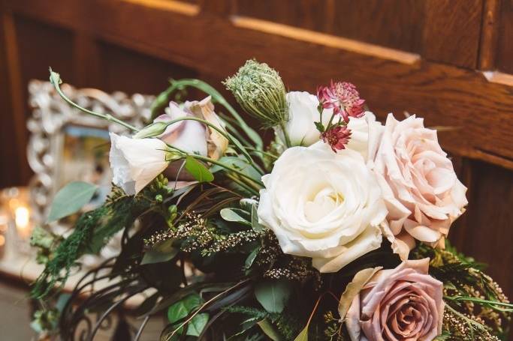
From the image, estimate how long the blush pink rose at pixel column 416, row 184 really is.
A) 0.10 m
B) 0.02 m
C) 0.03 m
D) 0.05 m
A
